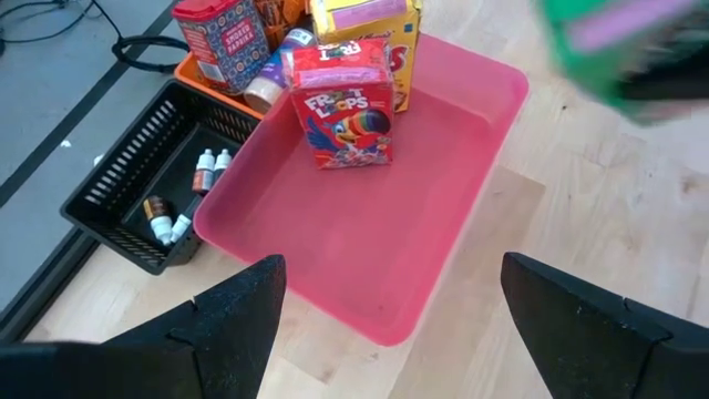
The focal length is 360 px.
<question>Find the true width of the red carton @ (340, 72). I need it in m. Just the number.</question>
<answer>0.071</answer>
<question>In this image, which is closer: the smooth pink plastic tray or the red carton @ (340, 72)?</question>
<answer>red carton</answer>
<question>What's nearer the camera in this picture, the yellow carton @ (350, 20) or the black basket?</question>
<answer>yellow carton</answer>
